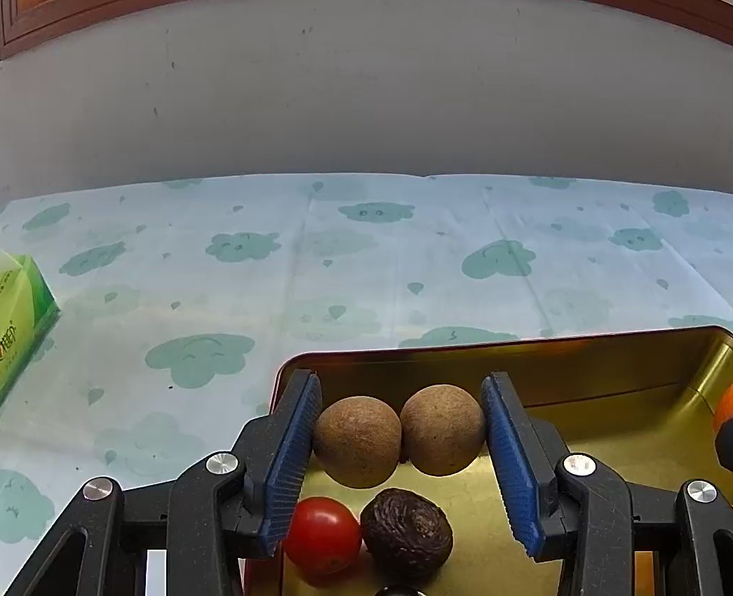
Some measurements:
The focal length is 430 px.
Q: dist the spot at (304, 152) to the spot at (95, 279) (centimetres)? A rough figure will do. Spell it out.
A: thirty-four centimetres
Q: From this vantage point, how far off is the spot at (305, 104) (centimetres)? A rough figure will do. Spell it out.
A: fifty-two centimetres
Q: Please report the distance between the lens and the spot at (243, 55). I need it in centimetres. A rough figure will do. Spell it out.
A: forty-eight centimetres
